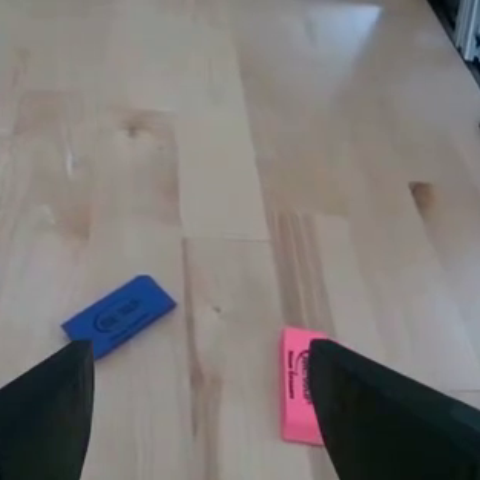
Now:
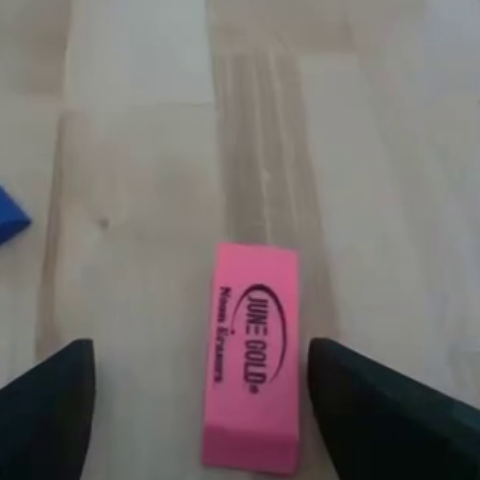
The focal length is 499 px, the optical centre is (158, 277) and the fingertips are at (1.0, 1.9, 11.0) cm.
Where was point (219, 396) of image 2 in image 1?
[292, 405]
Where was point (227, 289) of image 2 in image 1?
[291, 351]
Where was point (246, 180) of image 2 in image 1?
[291, 289]
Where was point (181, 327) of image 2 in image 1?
[266, 370]
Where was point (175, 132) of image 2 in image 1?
[249, 257]
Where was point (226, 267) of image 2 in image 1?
[289, 340]
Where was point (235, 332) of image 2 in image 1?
[297, 373]
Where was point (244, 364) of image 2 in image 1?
[303, 389]
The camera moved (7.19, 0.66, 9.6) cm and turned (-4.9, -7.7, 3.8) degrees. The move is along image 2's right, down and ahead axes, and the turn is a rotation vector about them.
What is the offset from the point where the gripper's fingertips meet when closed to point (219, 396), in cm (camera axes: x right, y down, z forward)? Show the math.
Same point in image 1: (292, 405)
Lens distortion: small
Corrected for the turn = (292, 405) rotated by (4.9, 7.7, -3.8) degrees = (371, 354)
Shift in x = 371 − 219 = 152 px
Pixels from centre = 371 − 158 = 213 px
Depth = (focal length × move right − pixels from centre × move ahead) ÷ shift = (499 × 7.19 − 213 × 9.6) ÷ 152 = (3587.81 − 2044.8) ÷ 152 = 1543.01 ÷ 152 = 10.2 cm
Right of the camera = (x − centre x) × depth ÷ focal length = (219 − 158) × 10.2 ÷ 499 = 1.2 cm
Down from the camera = (y − centre y) × depth ÷ focal length = (396 − 277) × 10.2 ÷ 499 = 2.4 cm
Offset = (right, down, depth) − fingertips = (1.2, 2.4, 10.2) − (1.0, 1.9, 11.0) = (0.2, 0.5, -0.8) cm
Between the fingers? yes
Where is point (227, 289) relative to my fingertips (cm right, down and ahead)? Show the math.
Same point in image 1: (291, 351)
Lens distortion: small
Corrected for the turn = (291, 351) rotated by (4.9, 7.7, -3.8) degrees = (368, 299)
Shift in x = 368 − 227 = 141 px
Pixels from centre = 368 − 158 = 210 px
Depth = (focal length × move right − pixels from centre × move ahead) ÷ shift = (499 × 7.19 − 210 × 9.6) ÷ 141 = (3587.81 − 2016) ÷ 141 = 1571.81 ÷ 141 = 11.1 cm
Right of the camera = (x − centre x) × depth ÷ focal length = (227 − 158) × 11.1 ÷ 499 = 1.5 cm
Down from the camera = (y − centre y) × depth ÷ focal length = (289 − 277) × 11.1 ÷ 499 = 0.3 cm
Offset = (right, down, depth) − fingertips = (1.5, 0.3, 11.1) − (1.0, 1.9, 11.0) = (0.5, -1.6, 0.1) cm
Between the fingers? maybe
